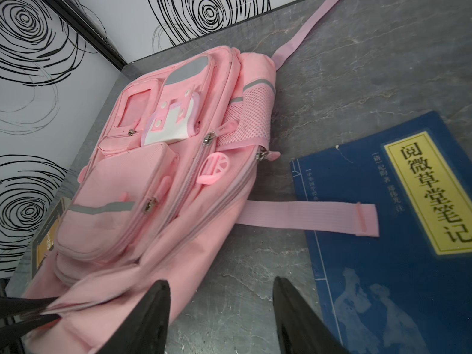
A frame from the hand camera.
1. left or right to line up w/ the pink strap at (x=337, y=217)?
right
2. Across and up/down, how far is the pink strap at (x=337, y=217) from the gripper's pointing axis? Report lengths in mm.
113 mm right, 33 mm down
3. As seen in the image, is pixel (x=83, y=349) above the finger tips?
no
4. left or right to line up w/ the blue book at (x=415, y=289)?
right
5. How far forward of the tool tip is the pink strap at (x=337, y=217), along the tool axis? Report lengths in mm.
around 89 mm
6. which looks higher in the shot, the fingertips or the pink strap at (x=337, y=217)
the pink strap at (x=337, y=217)
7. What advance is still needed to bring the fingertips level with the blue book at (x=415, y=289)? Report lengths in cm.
around 3.1 cm
